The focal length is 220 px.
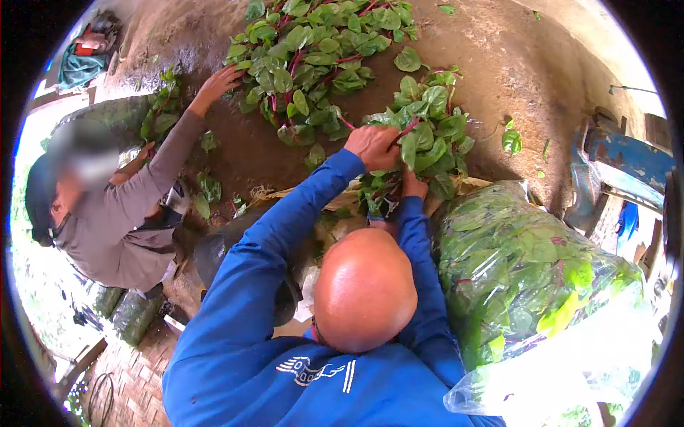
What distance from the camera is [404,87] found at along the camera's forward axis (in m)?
0.40

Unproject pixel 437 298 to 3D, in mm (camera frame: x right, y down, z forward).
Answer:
(157, 130, 340)

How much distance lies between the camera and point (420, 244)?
1.328 ft

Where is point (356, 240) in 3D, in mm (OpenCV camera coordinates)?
(9, 17, 214)

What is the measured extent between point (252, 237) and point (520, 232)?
16.57 inches

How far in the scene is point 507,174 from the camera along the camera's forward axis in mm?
506

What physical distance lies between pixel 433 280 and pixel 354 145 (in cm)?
28.7

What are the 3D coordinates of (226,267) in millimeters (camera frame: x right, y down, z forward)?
(-170, 63, 271)

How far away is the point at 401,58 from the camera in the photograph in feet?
1.42

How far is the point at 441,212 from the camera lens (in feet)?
1.78

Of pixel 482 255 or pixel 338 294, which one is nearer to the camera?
pixel 338 294

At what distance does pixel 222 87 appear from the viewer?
1.565 ft

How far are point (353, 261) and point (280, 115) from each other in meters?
0.49

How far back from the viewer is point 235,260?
278 mm

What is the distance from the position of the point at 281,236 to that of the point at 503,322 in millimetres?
344

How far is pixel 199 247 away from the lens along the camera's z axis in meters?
0.81

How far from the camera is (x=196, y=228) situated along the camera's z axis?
75.5 centimetres

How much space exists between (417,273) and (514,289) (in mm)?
185

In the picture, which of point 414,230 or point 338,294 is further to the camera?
point 414,230

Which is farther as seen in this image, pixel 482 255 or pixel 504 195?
pixel 504 195

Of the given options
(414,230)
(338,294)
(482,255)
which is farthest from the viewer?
(414,230)

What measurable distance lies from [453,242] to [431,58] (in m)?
0.48

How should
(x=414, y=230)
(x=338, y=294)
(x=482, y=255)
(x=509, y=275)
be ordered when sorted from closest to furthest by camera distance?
(x=338, y=294) → (x=509, y=275) → (x=482, y=255) → (x=414, y=230)
